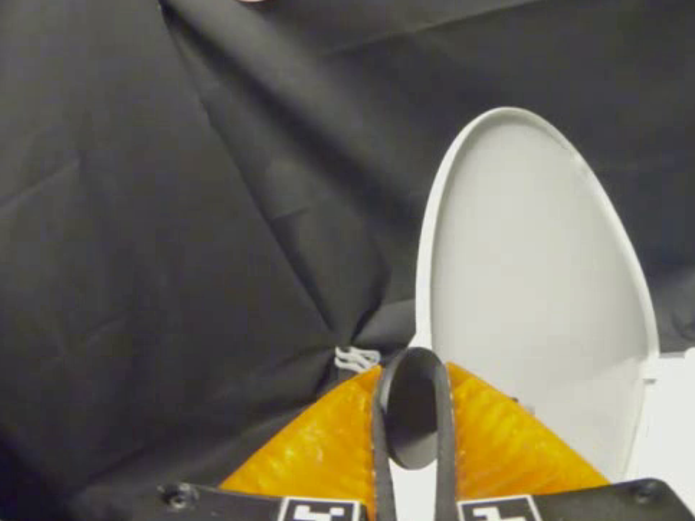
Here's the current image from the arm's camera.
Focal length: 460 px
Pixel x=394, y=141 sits 1001 millimetres from the camera.
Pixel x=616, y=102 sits 711 millimetres from the camera.
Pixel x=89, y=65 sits 793 millimetres from the camera.
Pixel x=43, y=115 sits 767 millimetres from the camera.
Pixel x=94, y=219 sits 915 millimetres from the camera.
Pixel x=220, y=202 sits 1095 millimetres from the camera.
